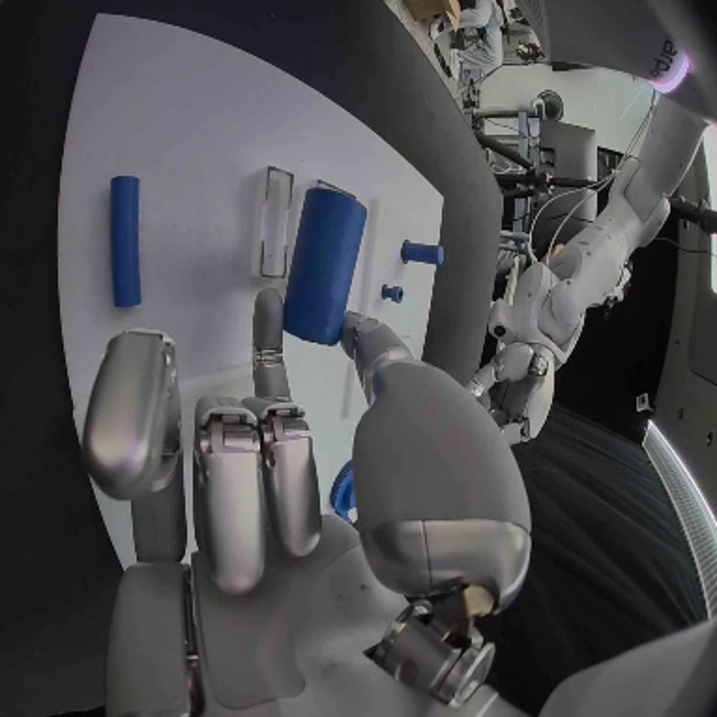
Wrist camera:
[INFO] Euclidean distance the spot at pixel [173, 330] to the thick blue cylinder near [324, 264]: 0.092 meters.
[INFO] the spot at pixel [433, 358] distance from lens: 0.413 meters.
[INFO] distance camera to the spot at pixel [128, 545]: 0.103 meters.
